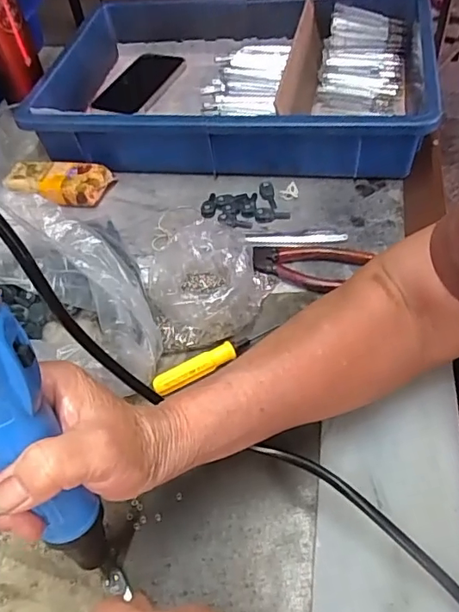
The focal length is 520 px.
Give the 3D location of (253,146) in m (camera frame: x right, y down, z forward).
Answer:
(0.023, -0.158, 0.519)

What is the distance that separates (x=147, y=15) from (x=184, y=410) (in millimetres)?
602

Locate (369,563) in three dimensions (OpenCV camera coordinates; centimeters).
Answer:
(8.3, 15.4, 30.9)

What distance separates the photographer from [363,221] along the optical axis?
501 mm

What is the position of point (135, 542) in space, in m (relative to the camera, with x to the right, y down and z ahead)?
(-0.062, 0.156, 0.340)

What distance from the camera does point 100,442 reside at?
0.744 feet

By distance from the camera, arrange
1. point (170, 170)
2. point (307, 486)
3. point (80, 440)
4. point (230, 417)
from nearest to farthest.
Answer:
point (80, 440), point (230, 417), point (307, 486), point (170, 170)

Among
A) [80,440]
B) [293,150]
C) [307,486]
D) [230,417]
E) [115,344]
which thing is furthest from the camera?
[293,150]

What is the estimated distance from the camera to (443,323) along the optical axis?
31.7 centimetres

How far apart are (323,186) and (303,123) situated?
0.077 m

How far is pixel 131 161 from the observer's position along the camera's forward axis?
0.569 meters

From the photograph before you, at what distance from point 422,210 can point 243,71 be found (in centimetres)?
27.4

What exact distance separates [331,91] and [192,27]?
0.217 m

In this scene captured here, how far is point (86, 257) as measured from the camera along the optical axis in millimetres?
427

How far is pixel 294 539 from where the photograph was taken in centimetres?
33.1

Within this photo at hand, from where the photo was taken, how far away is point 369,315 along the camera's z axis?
0.313 metres

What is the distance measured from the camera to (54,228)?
43.3 cm

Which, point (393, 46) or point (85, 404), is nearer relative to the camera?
point (85, 404)

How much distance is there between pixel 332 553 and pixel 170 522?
107mm

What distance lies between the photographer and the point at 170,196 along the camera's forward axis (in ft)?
1.841

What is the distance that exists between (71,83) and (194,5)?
0.630 feet

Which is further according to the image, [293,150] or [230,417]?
[293,150]

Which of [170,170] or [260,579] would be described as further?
[170,170]
